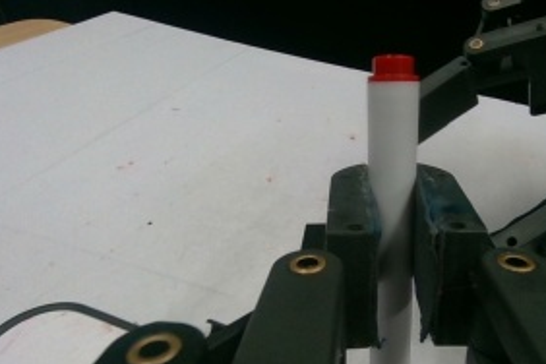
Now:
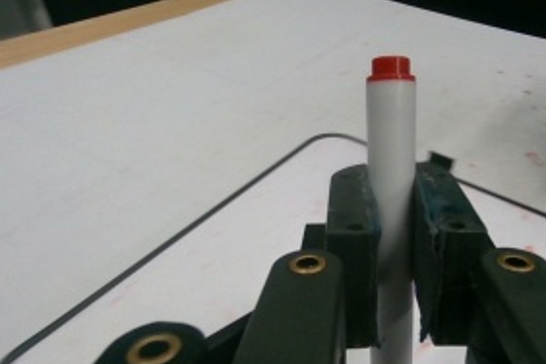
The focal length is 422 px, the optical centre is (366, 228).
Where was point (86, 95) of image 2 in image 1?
out of view
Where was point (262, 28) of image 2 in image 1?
[24, 96]
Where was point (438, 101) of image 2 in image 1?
[258, 199]
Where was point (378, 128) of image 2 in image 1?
moved
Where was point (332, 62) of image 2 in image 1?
[113, 148]
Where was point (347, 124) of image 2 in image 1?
[99, 269]
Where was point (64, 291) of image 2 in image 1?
out of view
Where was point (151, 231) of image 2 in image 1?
out of view
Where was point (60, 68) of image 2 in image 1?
out of view
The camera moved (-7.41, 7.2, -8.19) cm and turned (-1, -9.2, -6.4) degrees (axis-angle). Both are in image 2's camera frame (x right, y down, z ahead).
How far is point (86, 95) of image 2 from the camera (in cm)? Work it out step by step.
Same point in image 1: out of view, so can't triangulate
Estimated depth ≈ 27.3 cm
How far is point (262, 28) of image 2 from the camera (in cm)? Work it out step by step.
Same point in image 1: (24, 96)
Lens distortion: small
Corrected for the turn = (24, 96) rotated by (1, 9.2, 6.4) degrees = (137, 72)
Shift in x = 137 - 262 = -125 px
Pixels from centre = 137 - 366 = -229 px
Depth = (focal length · move right - pixels from centre · move ahead) / shift = (422 · (-7.41) - (-229) · (-8.19)) / (-125) = (-3127.02 - 1875.51) / (-125) = -5002.53 / (-125) = 40.0 cm
